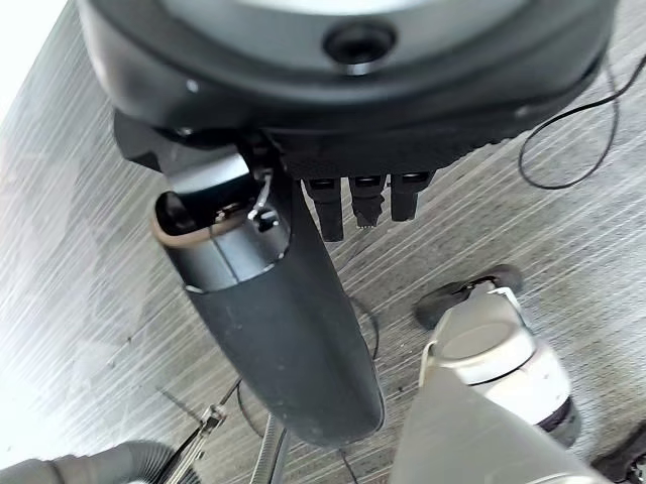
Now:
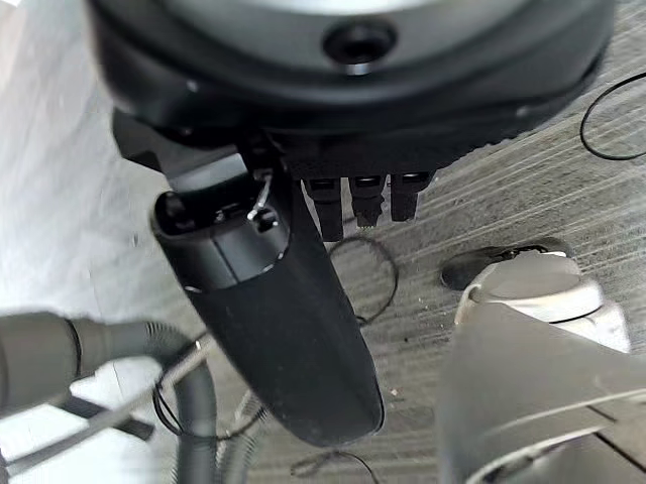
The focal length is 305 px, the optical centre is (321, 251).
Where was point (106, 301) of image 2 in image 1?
[108, 407]
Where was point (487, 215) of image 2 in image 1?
[440, 254]
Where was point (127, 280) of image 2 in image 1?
[125, 381]
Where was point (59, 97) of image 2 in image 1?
[43, 218]
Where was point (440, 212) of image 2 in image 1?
[399, 259]
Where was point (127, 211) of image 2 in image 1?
[117, 312]
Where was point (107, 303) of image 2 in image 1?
[109, 408]
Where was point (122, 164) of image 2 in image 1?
[107, 269]
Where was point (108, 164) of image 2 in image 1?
[94, 272]
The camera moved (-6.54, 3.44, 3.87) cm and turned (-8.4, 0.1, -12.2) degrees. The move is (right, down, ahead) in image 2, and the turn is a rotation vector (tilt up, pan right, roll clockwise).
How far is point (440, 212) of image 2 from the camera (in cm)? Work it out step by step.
Match in image 1: (399, 259)
Lens distortion: small
Corrected for the turn = (399, 259) rotated by (8.4, -0.1, 12.2) degrees = (400, 231)
Disparity in x = 400 - 440 = -40 px
Pixels from centre = 400 - 321 = 79 px
Depth = (focal length * move right - pixels from centre * move ahead) / disparity = (305 * (-6.54) - 79 * 3.87) / (-40) = (-1994.7 - 305.73) / (-40) = -2300.43 / (-40) = 57.5 cm
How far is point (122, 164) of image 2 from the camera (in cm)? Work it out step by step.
Match in image 1: (107, 269)
Lens distortion: small
Corrected for the turn = (107, 269) rotated by (8.4, -0.1, 12.2) degrees = (109, 178)
Disparity in y = 178 - 164 = 14 px
Pixels from centre = 178 - 251 = -73 px
Depth = (focal length * move down - pixels from centre * move ahead) / disparity = (305 * 3.44 - (-73) * 3.87) / 14 = (1049.2 - (-282.51)) / 14 = 1331.71 / 14 = 95.1 cm
